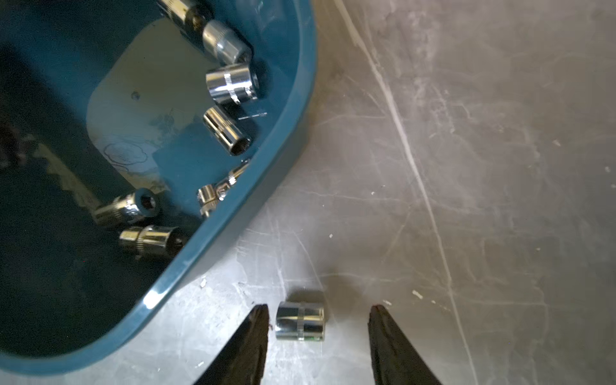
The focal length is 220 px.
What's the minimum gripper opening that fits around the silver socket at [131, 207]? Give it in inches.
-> 0.6 inches.
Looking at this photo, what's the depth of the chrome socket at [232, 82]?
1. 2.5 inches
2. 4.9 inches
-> 2.
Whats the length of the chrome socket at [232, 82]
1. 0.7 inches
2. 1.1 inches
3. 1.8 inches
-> 2.
